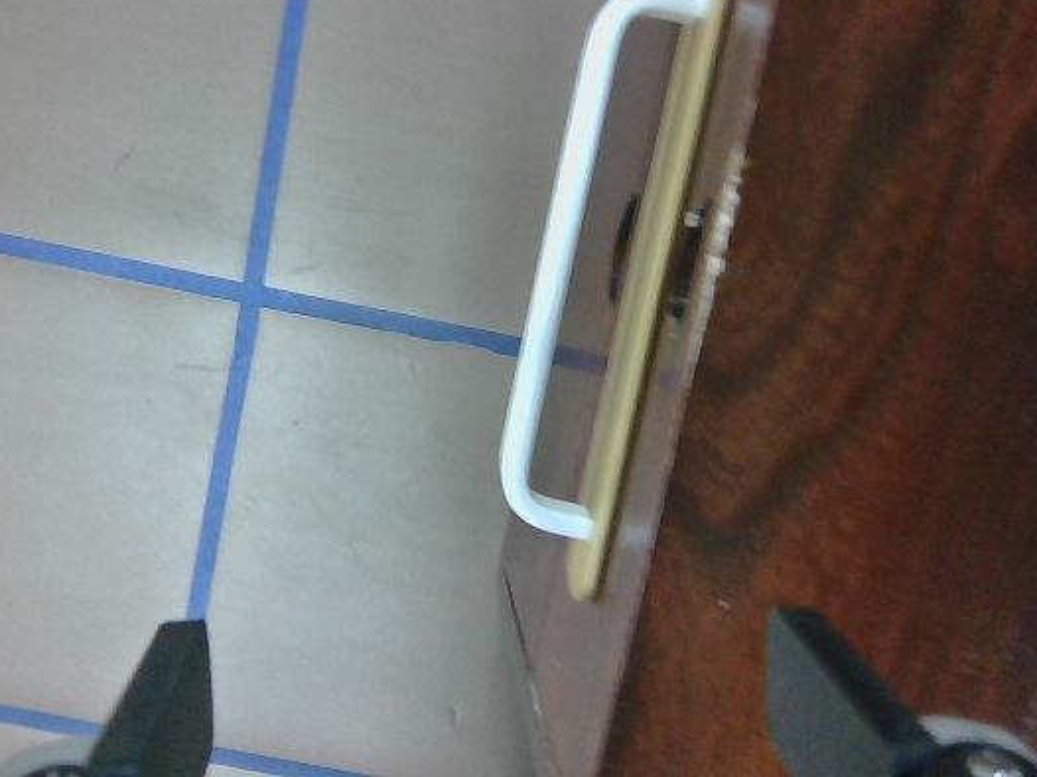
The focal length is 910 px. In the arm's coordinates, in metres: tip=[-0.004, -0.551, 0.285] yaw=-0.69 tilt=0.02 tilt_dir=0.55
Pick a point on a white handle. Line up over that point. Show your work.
White handle: pixel (564, 267)
Going straight down, the gripper lands at: (437, 371)
Offset right in the picture ≈ 0.039 m
Offset up in the picture ≈ 0.057 m
Picture right, in the arm's axes = (cos(yaw), sin(yaw)) = (cos(-0.69), sin(-0.69)) = (0.771, -0.637)
Picture up, in the arm's axes = (-sin(yaw), cos(yaw)) = (0.637, 0.771)
Move = offset right × picture right + offset up × picture up = 0.039 × (0.771, -0.637) + 0.057 × (0.637, 0.771) = (0.066, 0.019) m
Target = tip + move = (-0.004, -0.551) + (0.066, 0.019) = (0.062, -0.532) m
Distance to move = √(0.066² + 0.019²) = 0.069 m
Lined up before moving (within 0.02 m)? 0.069 ≥ 0.02, so no
